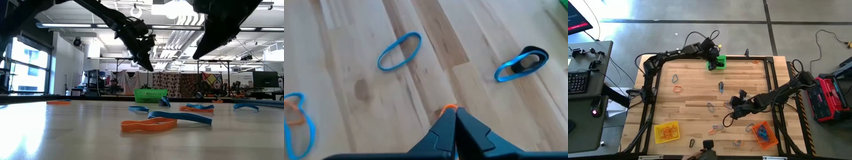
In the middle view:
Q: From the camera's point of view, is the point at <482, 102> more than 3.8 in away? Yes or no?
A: Yes
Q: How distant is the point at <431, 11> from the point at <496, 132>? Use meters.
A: 0.207 m
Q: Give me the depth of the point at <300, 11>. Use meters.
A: It's 0.274 m away.
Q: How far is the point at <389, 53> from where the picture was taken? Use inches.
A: Its depth is about 10.0 in.
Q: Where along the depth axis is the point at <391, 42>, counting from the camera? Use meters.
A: About 0.261 m from the camera.
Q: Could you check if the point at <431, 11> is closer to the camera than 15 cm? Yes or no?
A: No
